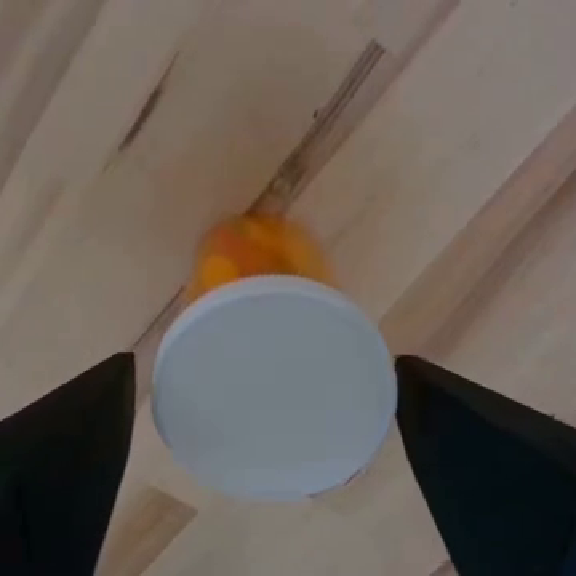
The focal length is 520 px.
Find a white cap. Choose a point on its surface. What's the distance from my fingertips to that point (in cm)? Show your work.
Where the fingertips would meet: at (275, 383), depth ≈ 11.0 cm
White cap: at (276, 392), depth ≈ 9.3 cm
Ahead = object depth - fingertip depth = 9.3 - 11.0 = -1.7 cm
Right of the fingertips ≈ -0.1 cm
Down from the fingertips ≈ -0.1 cm
Straight-line distance = √(ahead² + right² + down²) = √((-1.7)² + (-0.1)² + (-0.1)²) = 1.7 cm
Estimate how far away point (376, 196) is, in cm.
14.6
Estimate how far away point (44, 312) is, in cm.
16.0
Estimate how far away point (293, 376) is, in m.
0.09
